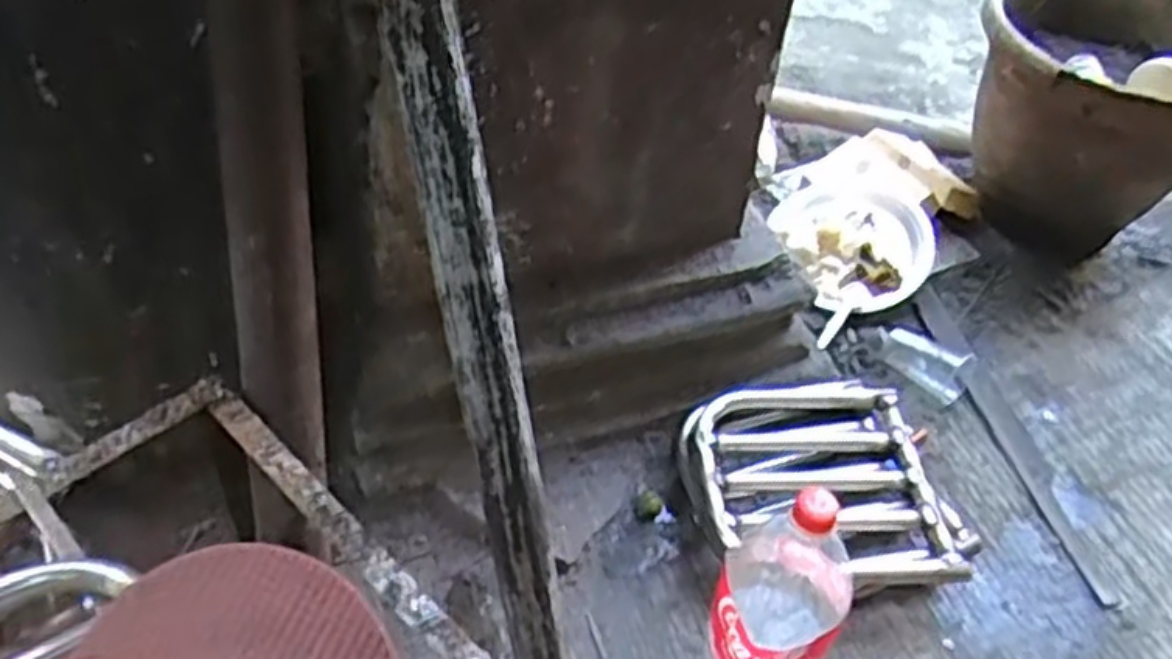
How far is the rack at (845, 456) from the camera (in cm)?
108.4
